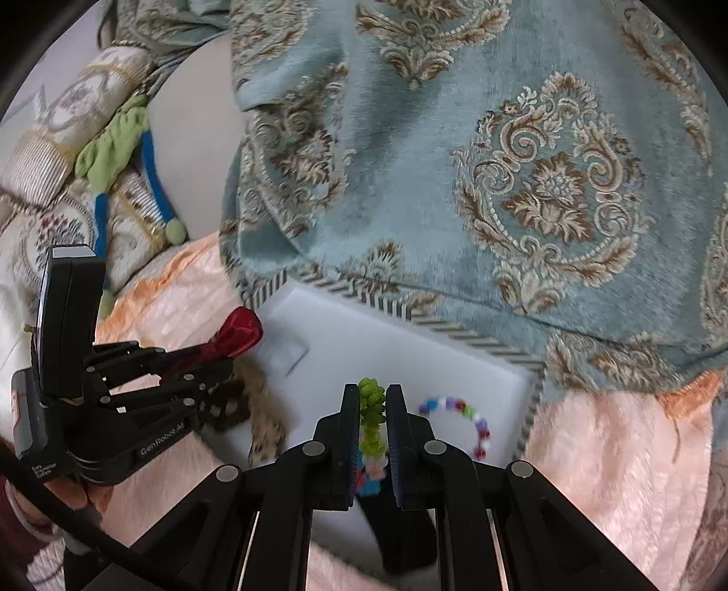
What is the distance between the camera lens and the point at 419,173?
26.5 centimetres

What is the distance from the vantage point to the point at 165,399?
13.3cm

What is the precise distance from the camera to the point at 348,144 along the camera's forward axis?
0.858 feet

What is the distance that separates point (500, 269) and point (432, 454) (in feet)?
0.81

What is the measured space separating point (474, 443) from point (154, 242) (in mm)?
843

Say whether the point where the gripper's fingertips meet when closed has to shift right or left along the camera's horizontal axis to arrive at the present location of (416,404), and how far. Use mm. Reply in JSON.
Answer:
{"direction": "right", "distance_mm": 46}

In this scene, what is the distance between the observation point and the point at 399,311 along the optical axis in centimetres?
29.6

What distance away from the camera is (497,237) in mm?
252

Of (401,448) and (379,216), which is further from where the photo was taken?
(379,216)

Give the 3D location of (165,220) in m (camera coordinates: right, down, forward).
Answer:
(-0.571, -0.291, 0.608)

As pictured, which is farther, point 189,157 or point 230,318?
point 189,157

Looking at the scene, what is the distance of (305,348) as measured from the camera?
0.31m

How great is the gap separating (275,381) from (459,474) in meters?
0.26

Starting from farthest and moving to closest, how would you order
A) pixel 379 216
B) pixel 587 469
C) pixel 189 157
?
pixel 189 157 > pixel 379 216 > pixel 587 469

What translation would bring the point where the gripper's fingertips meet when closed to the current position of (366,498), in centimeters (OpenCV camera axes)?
(-0.1, 9.4, 5.0)

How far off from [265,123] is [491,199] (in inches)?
11.38

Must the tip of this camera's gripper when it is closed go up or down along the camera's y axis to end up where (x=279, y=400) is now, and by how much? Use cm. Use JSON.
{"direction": "down", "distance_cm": 4.4}

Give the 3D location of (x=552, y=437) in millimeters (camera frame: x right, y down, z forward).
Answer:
(167, 104, 197)

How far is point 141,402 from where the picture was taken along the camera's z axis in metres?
0.12

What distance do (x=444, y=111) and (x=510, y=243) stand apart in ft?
0.51

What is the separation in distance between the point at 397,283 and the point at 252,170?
10.25 inches

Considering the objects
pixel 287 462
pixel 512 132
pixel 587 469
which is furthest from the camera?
pixel 512 132

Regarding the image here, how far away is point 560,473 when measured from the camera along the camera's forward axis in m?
0.17

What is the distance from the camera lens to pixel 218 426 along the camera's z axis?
0.789 ft

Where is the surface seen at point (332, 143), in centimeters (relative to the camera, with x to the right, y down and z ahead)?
(-4.5, -23.4, 31.1)

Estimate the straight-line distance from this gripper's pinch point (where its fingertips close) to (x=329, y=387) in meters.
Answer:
0.15

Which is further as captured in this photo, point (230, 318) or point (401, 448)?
point (230, 318)
